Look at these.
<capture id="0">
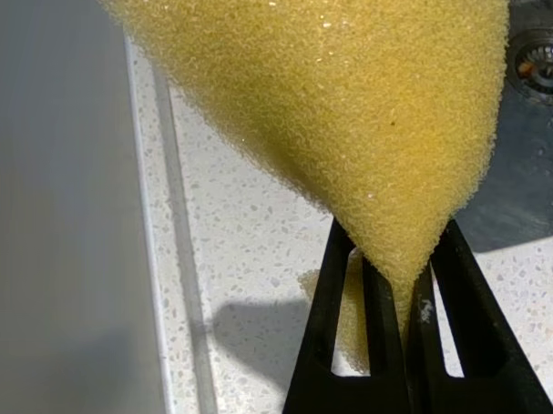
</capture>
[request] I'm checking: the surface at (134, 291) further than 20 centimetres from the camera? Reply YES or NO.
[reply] YES
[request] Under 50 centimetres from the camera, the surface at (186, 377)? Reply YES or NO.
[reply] YES
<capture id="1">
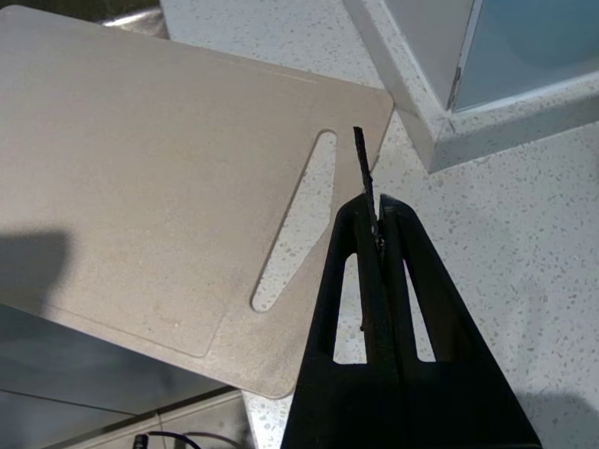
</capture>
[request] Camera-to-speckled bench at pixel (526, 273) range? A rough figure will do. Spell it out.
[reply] thirty-three centimetres
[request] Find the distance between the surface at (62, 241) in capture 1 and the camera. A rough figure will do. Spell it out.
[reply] thirty-six centimetres
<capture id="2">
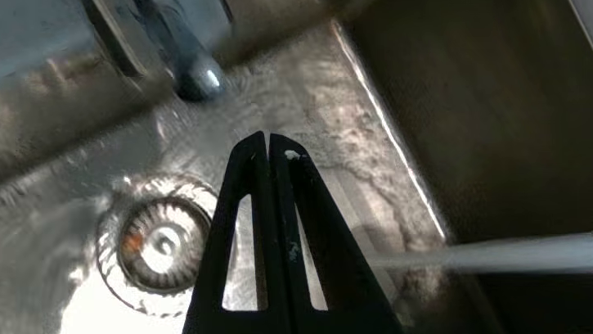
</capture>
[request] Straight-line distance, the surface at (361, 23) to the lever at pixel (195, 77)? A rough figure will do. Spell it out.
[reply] thirty-six centimetres
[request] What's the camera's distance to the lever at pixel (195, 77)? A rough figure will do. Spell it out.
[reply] fifteen centimetres
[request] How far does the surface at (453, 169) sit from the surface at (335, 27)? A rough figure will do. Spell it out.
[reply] seventeen centimetres
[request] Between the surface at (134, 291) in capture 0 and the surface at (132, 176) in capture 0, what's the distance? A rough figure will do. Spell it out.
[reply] seven centimetres
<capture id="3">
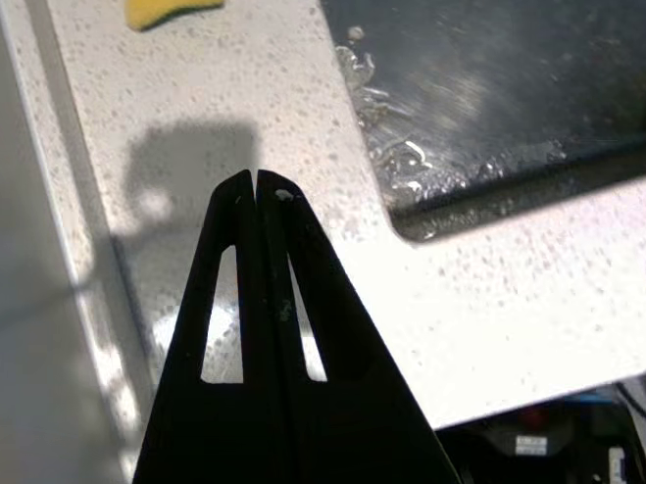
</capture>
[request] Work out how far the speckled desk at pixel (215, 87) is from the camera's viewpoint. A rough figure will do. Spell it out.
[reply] thirty-five centimetres
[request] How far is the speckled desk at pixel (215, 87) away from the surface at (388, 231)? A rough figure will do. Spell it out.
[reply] thirteen centimetres
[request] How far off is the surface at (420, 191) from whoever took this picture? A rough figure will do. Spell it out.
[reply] fifty-eight centimetres
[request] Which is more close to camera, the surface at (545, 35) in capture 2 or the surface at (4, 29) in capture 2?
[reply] the surface at (4, 29) in capture 2
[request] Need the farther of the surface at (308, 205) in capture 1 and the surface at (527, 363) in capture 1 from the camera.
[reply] the surface at (308, 205) in capture 1
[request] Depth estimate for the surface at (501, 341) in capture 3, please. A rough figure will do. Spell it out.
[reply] thirty-seven centimetres
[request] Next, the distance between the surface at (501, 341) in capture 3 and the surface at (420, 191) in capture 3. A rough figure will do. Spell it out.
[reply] twenty-four centimetres
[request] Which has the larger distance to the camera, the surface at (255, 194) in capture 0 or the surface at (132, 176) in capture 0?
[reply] the surface at (255, 194) in capture 0
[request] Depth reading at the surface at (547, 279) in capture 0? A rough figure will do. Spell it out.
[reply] thirty-three centimetres
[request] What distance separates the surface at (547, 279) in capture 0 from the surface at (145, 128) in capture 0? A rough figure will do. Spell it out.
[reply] twenty-five centimetres
